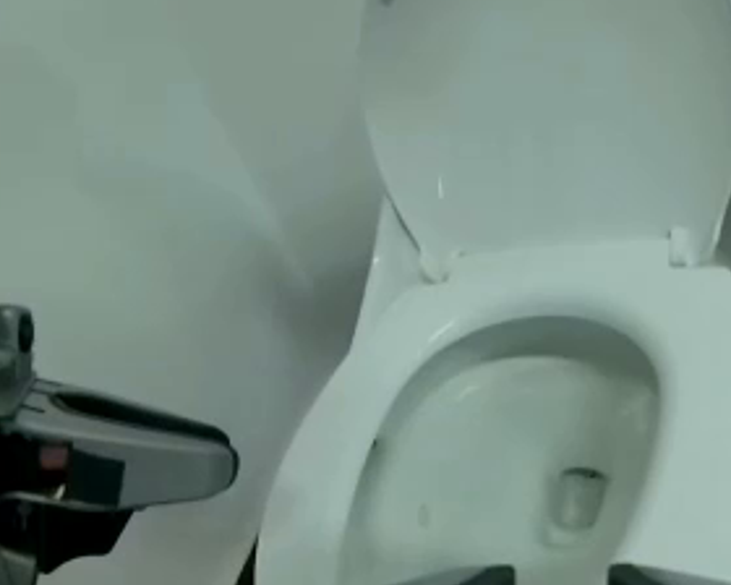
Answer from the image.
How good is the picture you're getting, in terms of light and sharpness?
It is a bit soft and dim, with a greenish tint.

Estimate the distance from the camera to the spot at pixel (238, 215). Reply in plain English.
It's 0.923 m away.

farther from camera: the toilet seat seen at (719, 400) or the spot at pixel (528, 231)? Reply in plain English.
Looks like the spot at pixel (528, 231).

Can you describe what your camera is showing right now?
I'm looking down at a white toilet next to a plain, pale surface. A grey and black mechanical part reaches in from the left, and dark tips show along the bottom edge.

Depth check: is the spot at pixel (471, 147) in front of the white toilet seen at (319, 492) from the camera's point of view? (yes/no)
no

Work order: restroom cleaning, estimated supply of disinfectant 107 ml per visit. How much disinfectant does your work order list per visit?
107 ml

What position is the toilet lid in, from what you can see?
Raised open

